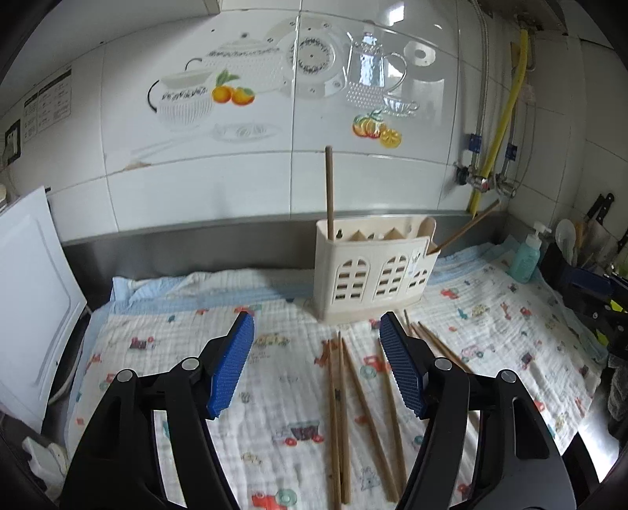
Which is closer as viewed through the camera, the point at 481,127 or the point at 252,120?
the point at 252,120

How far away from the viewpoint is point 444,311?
1.245ft

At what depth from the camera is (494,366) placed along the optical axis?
0.268 m

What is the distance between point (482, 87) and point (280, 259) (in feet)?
1.775

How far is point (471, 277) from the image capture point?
18.37 inches

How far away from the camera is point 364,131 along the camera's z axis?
1.208 feet

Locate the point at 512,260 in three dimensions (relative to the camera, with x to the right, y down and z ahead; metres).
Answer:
(0.530, 0.019, 0.498)

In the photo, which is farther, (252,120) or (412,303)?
(412,303)

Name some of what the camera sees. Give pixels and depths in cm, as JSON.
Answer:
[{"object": "printed cloth", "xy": [164, 353], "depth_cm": 26.9}]

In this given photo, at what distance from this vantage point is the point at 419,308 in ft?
1.263

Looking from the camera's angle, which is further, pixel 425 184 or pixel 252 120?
pixel 425 184

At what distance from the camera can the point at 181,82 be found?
0.249 m

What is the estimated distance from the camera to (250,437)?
19.6cm

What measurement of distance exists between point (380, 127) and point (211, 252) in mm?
360

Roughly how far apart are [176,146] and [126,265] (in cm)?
23.5

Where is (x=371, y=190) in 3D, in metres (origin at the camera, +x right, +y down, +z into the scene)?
(0.102, -0.117, 0.432)

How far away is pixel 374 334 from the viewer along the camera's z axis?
337 millimetres

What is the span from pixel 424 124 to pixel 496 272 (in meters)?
0.400
